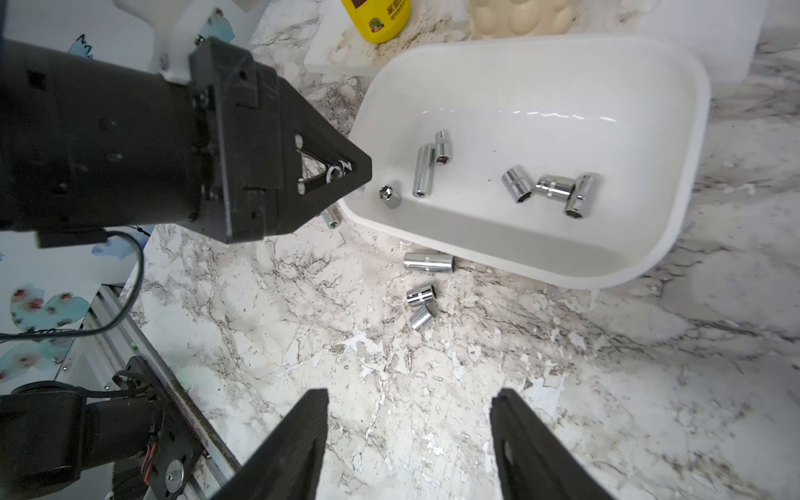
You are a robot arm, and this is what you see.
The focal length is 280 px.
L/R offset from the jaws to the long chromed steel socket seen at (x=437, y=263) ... Right 31 millimetres.
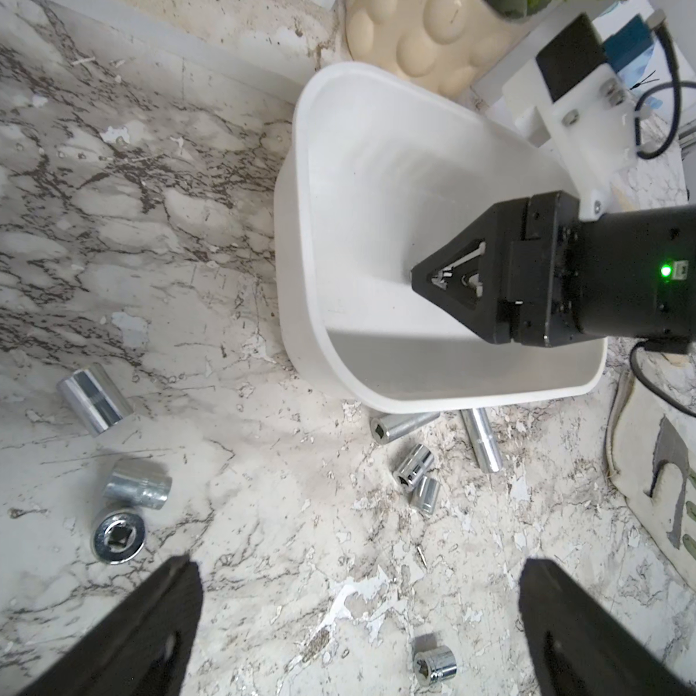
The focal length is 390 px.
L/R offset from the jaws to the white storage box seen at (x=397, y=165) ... Right 27 millimetres.
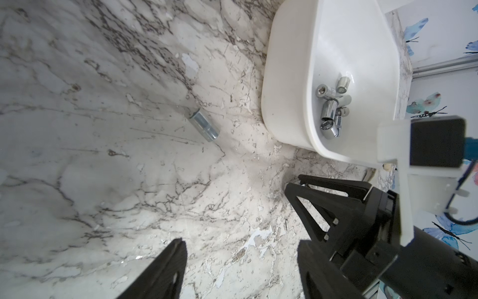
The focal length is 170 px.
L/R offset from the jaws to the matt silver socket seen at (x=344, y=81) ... Right 164 millimetres.
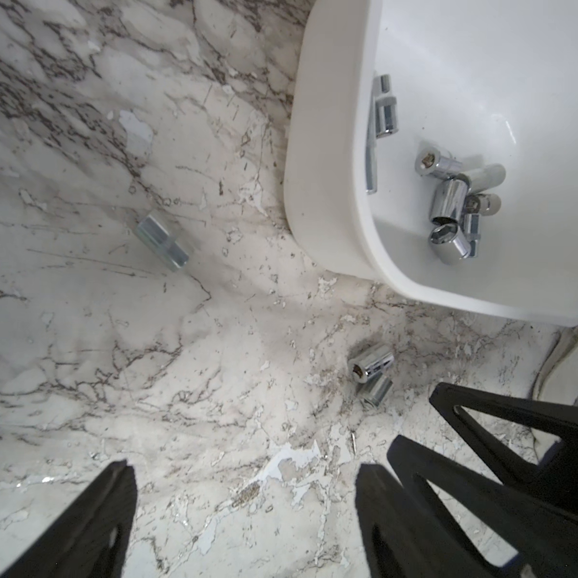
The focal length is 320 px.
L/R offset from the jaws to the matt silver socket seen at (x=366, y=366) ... Right 75 millimetres.
